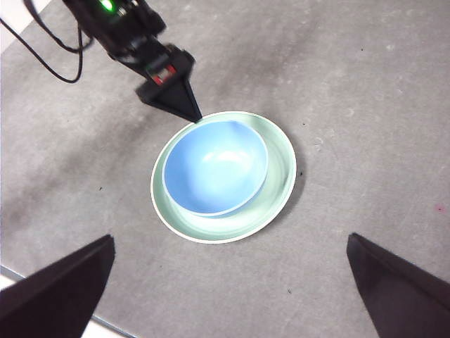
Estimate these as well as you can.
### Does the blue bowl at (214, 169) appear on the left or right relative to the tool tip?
left

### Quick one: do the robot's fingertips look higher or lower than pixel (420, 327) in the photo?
higher

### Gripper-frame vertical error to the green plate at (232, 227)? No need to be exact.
down by 15 cm

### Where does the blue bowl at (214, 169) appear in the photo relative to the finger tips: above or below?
above

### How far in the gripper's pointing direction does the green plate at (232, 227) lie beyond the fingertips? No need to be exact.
25 cm

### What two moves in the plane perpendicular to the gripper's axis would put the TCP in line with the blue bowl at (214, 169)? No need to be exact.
left by 2 cm; down by 9 cm

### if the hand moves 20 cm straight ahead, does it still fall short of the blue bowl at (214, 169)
yes

